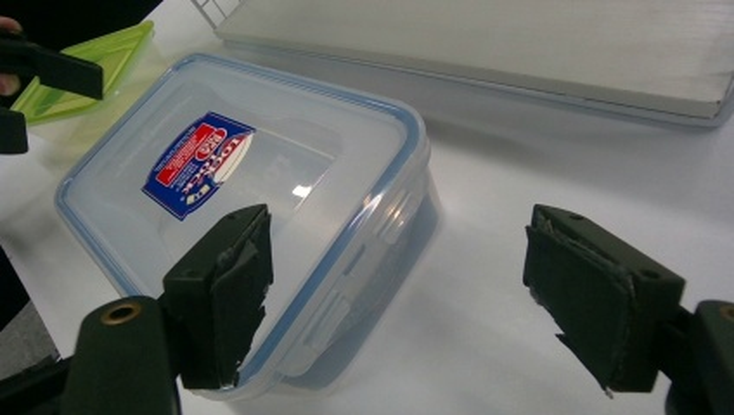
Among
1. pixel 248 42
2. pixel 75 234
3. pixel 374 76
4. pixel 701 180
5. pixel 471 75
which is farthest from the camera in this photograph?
pixel 248 42

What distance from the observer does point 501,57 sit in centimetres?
21.3

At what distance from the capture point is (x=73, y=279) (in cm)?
27.8

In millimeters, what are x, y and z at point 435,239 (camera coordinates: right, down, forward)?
(35, 16, 191)

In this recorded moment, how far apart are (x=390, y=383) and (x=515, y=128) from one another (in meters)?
0.145

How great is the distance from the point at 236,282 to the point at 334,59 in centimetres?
25.3

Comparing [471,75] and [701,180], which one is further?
[471,75]

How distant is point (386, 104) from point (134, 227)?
12.5cm

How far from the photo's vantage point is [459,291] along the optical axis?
17.4 cm

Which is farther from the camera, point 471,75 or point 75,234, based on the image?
point 471,75

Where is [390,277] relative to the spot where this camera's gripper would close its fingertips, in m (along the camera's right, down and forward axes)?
(0.003, 0.029, 0.077)

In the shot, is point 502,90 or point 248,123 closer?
point 248,123

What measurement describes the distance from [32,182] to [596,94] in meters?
0.489

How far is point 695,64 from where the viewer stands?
0.169 metres

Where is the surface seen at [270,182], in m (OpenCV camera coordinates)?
(-0.038, -0.010, 0.151)

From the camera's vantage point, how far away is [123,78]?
32.1 cm

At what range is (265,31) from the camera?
1.076ft

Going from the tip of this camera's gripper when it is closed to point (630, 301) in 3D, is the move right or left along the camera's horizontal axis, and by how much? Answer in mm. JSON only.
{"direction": "right", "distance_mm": 38}

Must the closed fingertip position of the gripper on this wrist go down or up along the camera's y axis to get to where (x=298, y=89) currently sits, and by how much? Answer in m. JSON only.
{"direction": "up", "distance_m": 0.062}

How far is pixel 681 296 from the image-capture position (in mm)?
65

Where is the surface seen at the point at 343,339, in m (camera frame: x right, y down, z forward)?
(-0.011, 0.064, 0.182)

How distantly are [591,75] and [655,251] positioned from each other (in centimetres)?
9.1

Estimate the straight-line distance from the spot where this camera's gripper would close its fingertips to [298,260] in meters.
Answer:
0.039

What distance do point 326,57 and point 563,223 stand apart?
10.12 inches

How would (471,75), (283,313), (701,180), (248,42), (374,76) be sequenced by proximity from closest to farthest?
(283,313) → (701,180) → (471,75) → (374,76) → (248,42)

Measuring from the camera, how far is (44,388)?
0.189ft

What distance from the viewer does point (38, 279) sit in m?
0.292
